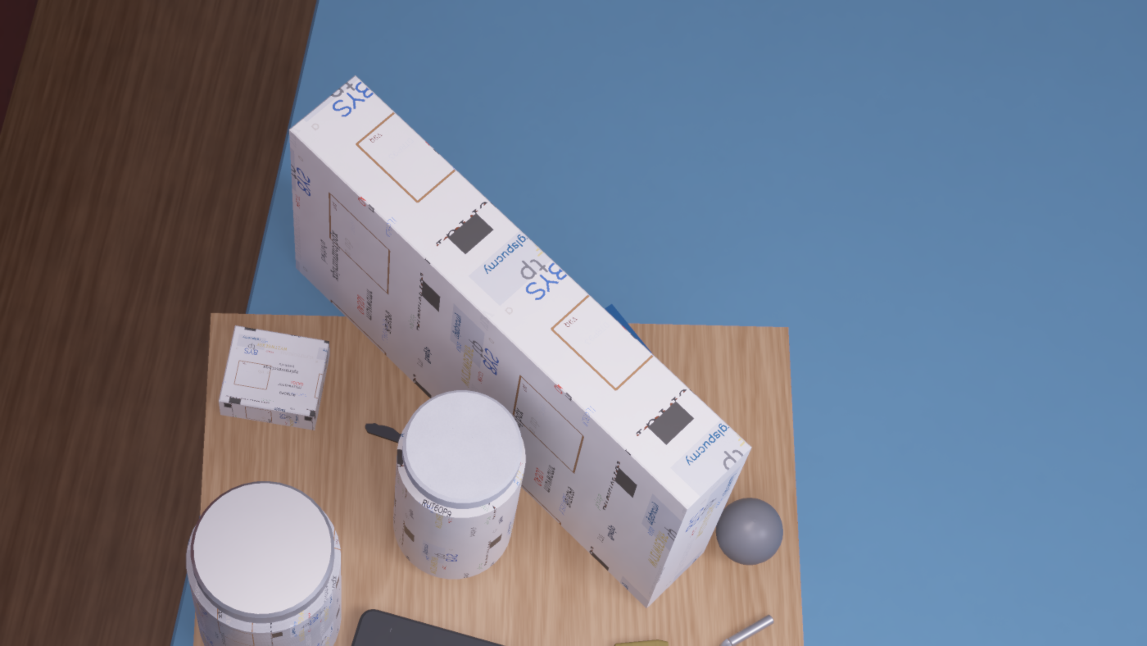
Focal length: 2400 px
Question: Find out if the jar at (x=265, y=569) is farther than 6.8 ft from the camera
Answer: Nope

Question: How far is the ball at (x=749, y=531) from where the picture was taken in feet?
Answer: 5 ft

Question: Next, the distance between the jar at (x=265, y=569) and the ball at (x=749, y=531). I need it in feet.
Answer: 1 ft

